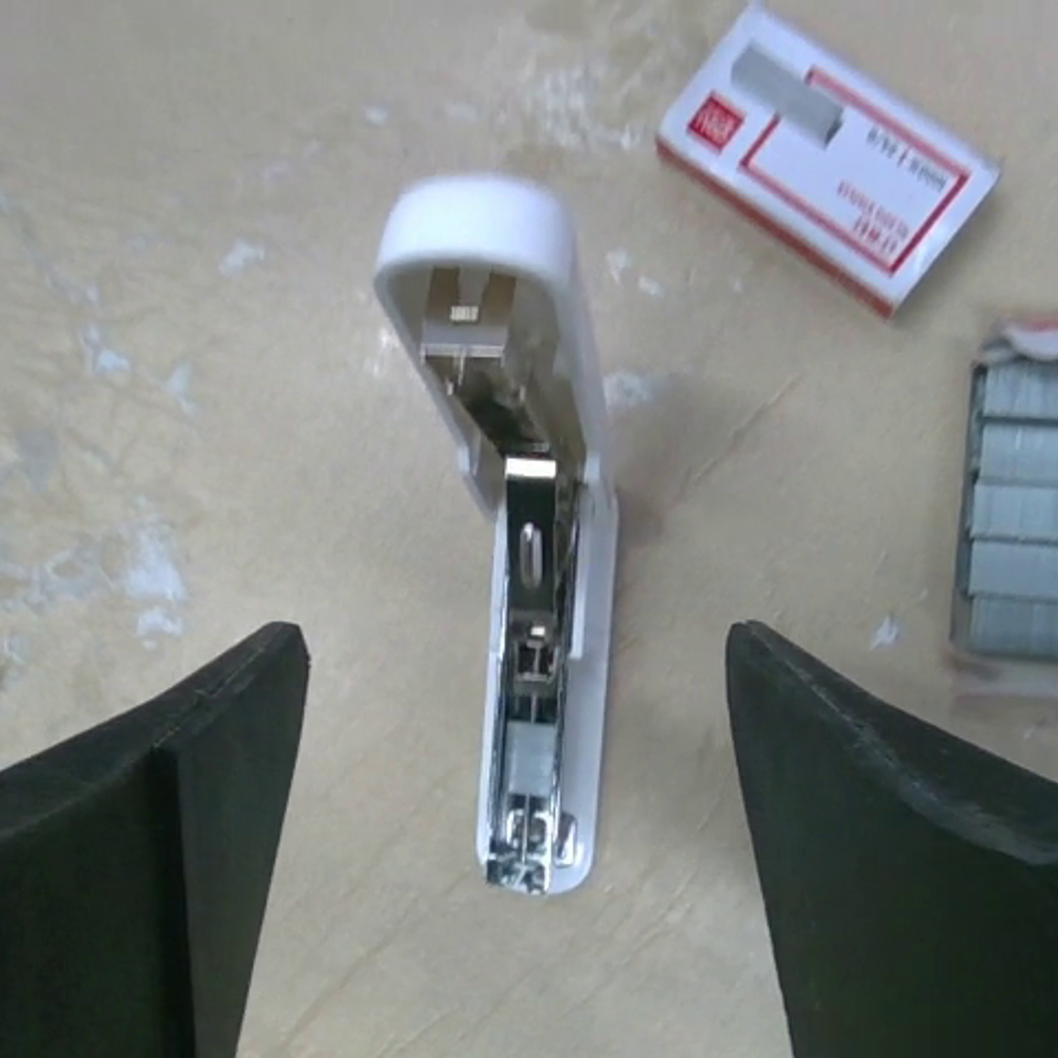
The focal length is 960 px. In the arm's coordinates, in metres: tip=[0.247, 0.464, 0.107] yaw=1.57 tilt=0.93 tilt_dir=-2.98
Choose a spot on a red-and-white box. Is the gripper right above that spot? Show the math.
Red-and-white box: at (790, 133)
Going straight down, the gripper lands at: (581, 618)
Gap right in the picture ~ 0.047 m
Gap up in the picture ~ 0.109 m
Picture right, in the arm's axes = (cos(yaw), sin(yaw)) = (cos(1.57), sin(1.57)) = (0.001, 1.000)
Picture up, in the arm's axes = (-sin(yaw), cos(yaw)) = (-1.000, 0.001)
Move = gap right * picture right + gap up * picture up = 0.047 * (0.001, 1.000) + 0.109 * (-1.000, 0.001) = (-0.109, 0.047) m
New position = tip + move = (0.247, 0.464) + (-0.109, 0.047) = (0.138, 0.511) m
Length of the move = sqrt((-0.109)**2 + 0.047**2) = 0.119 m
Lined up (within 0.02 m)? 0.119 >= 0.02, so no
